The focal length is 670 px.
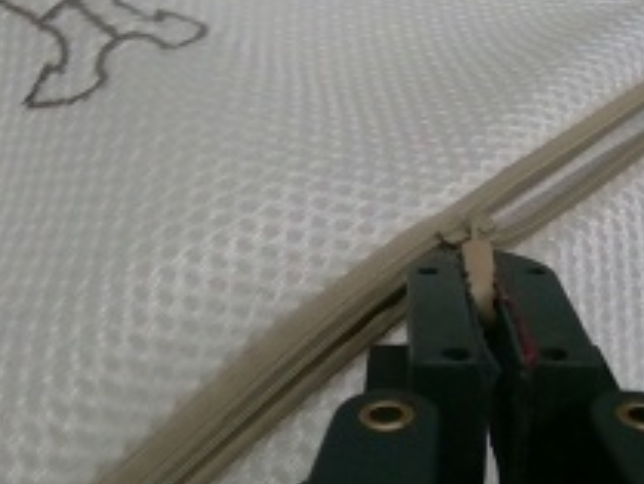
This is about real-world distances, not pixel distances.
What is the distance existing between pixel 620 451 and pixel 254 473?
61mm

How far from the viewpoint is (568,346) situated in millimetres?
77

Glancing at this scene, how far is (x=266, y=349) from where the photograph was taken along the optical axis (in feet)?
0.36

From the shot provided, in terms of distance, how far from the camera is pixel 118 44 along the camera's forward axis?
189 millimetres

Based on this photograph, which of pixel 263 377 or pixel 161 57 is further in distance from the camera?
pixel 161 57

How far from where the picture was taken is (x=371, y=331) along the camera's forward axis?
115 mm

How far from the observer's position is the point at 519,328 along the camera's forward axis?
8.3 cm

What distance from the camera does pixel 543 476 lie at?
0.07 meters

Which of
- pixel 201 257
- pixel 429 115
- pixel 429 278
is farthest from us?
pixel 429 115

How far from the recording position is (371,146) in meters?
0.15

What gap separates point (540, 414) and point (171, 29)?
159 millimetres

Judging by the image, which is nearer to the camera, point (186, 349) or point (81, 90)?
point (186, 349)

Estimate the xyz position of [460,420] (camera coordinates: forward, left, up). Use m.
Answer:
(0.076, -0.016, -0.021)

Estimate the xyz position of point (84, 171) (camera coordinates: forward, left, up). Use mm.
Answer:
(156, 52, 15)

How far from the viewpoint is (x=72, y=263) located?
0.425 feet

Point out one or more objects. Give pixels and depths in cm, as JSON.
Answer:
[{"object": "zipper", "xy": [620, 137], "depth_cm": 16.3}]

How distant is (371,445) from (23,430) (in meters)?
0.06
